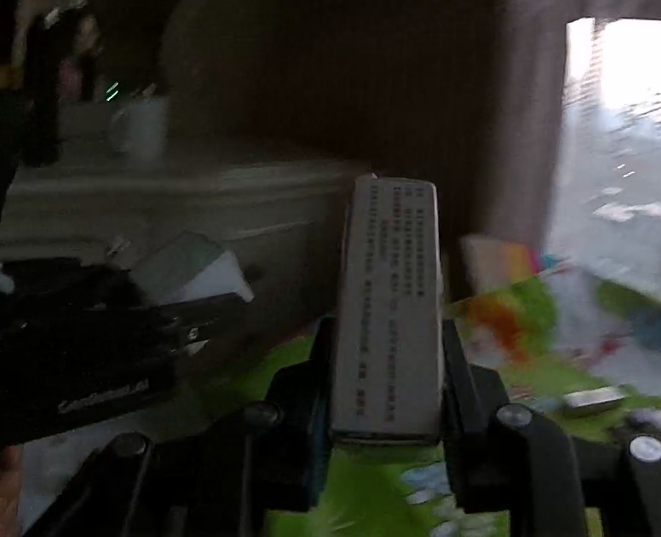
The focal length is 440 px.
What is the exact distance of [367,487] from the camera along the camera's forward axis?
13.47 inches

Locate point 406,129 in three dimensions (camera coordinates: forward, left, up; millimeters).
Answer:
(671, -119, 219)

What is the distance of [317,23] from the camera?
2.629 feet

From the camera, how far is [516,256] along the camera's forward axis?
61.7cm

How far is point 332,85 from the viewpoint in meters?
0.796

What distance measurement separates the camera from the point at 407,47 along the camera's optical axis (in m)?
0.639

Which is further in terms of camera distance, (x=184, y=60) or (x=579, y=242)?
(x=184, y=60)

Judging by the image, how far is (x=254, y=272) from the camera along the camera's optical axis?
656 millimetres

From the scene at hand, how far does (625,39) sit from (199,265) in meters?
0.766

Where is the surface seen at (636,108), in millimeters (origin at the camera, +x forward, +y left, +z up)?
(574, -504, 257)

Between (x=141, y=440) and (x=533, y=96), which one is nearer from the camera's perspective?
(x=141, y=440)

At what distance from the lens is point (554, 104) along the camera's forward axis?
0.581 metres

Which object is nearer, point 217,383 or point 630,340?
point 217,383

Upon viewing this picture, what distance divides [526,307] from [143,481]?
59.8 cm

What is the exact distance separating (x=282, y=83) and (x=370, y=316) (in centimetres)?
95.0

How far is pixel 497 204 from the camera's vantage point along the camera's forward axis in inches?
22.99

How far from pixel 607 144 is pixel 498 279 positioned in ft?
1.117

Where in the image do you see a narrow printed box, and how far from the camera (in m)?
(391,307), 0.100 m
